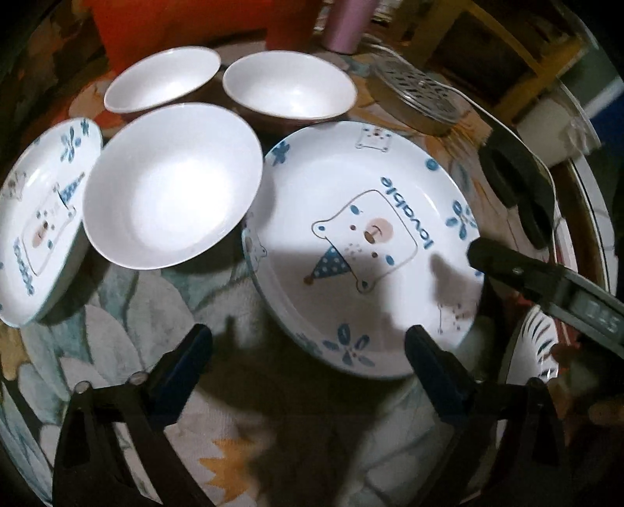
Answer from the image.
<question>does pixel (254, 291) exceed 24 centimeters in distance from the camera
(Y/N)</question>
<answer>N</answer>
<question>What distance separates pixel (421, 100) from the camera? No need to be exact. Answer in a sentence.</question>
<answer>Relative to the camera, pixel (421, 100) sits at a depth of 21 centimeters.</answer>
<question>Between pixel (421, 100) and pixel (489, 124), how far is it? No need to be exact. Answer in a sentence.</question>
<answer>Between pixel (489, 124) and pixel (421, 100), the distance is 30 centimeters.</answer>
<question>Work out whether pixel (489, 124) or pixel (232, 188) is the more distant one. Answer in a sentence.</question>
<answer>Comparing pixel (232, 188) and pixel (489, 124), the more distant object is pixel (489, 124).</answer>
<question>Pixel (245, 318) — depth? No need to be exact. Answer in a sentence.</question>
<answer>The photo places pixel (245, 318) at a depth of 14 centimeters.</answer>
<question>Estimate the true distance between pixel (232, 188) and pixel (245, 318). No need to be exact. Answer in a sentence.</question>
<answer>The actual distance between pixel (232, 188) and pixel (245, 318) is close to 8 centimeters.</answer>
